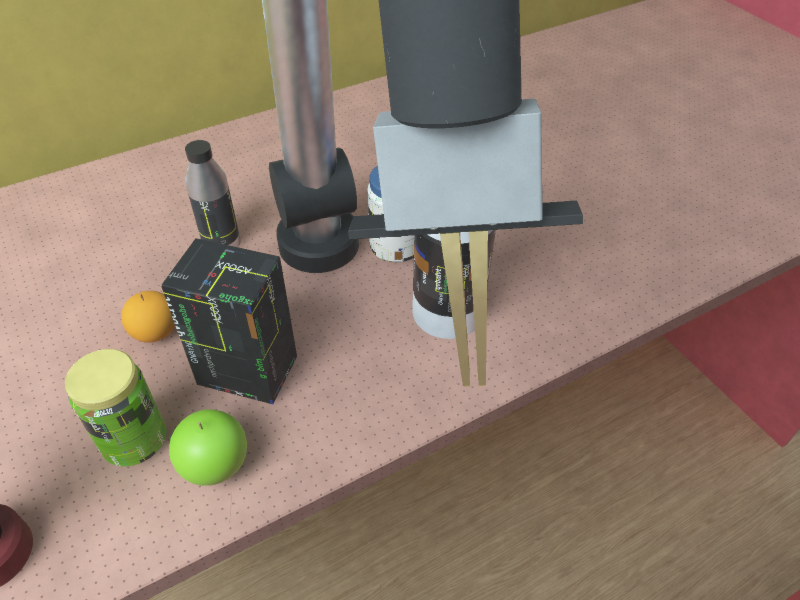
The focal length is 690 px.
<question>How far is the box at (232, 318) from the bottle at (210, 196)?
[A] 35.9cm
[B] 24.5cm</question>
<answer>[B]</answer>
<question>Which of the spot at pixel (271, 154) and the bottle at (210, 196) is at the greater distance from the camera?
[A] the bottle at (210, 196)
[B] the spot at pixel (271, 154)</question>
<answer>[B]</answer>
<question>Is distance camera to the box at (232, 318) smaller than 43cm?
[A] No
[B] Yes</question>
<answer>[A]</answer>
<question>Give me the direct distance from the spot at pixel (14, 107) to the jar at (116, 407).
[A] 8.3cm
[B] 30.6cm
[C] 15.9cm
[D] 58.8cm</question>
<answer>[D]</answer>
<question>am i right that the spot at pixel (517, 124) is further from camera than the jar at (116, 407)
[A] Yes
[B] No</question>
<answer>[B]</answer>
